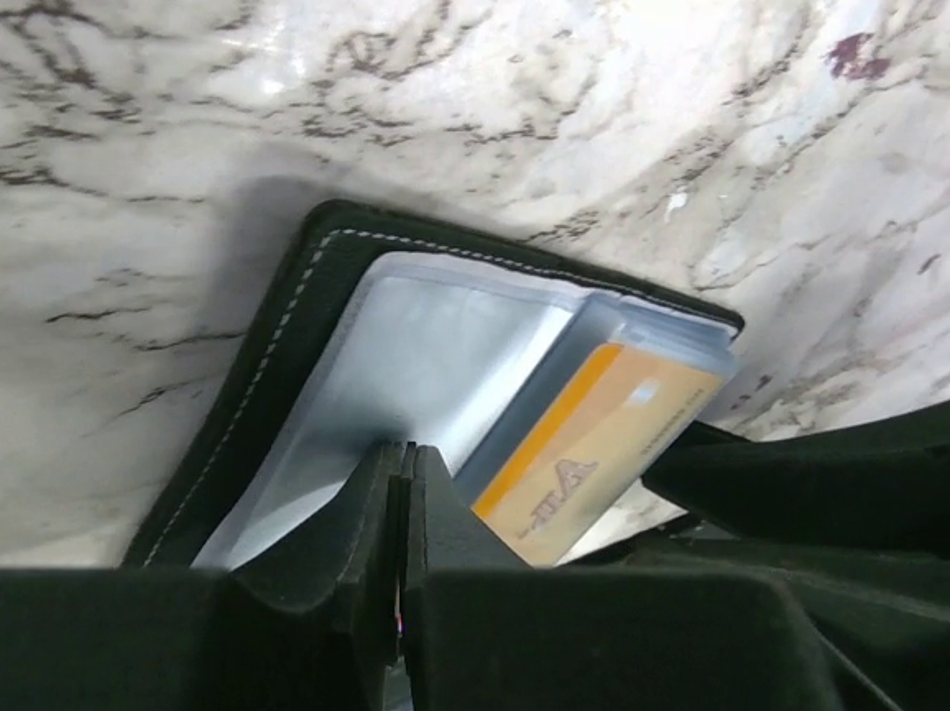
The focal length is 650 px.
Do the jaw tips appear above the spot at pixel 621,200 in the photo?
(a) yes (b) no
b

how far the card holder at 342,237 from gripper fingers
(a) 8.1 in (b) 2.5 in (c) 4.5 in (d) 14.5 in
b

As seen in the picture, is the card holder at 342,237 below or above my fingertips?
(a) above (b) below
a

